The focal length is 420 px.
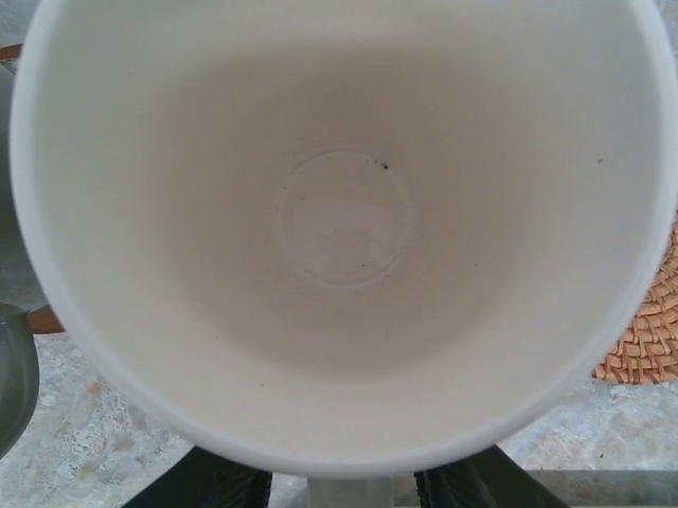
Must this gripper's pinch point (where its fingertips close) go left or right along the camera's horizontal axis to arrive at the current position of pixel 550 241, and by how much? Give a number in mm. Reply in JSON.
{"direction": "right", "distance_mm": 33}

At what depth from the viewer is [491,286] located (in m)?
0.080

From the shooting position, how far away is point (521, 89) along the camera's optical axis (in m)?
0.071

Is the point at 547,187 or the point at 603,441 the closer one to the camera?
the point at 547,187

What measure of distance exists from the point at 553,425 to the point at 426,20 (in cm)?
15.5

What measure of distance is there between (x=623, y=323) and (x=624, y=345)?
132 mm

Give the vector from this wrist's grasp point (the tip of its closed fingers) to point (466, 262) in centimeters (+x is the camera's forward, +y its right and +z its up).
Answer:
(0.1, 2.9, 3.1)

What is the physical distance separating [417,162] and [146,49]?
8.2 cm

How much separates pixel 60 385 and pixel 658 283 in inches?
9.32

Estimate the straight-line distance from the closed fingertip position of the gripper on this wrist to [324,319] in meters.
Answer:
0.025

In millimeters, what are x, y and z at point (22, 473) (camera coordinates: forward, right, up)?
(163, -125, -86)

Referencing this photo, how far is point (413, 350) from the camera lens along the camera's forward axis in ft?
0.259

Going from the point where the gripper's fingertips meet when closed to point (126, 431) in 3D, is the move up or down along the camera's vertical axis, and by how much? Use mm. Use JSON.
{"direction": "down", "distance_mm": 37}

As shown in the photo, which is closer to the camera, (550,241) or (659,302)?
(550,241)

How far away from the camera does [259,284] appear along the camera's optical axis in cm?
11.0

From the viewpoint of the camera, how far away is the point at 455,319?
0.269 ft

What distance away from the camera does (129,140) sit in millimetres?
68

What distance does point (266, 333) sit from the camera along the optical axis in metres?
0.085

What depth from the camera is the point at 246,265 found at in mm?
110

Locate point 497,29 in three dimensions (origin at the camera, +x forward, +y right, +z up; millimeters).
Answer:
(67, 26, 37)

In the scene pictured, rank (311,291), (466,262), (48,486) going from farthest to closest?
(48,486)
(311,291)
(466,262)

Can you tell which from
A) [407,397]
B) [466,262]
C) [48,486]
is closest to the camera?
[407,397]

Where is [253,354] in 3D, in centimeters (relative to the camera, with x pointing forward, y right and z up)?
(7.3, -1.5, -1.7)

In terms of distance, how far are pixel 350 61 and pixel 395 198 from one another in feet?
0.202

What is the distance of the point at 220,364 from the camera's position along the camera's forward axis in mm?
63

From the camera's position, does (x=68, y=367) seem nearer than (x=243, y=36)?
No

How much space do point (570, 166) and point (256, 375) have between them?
59mm
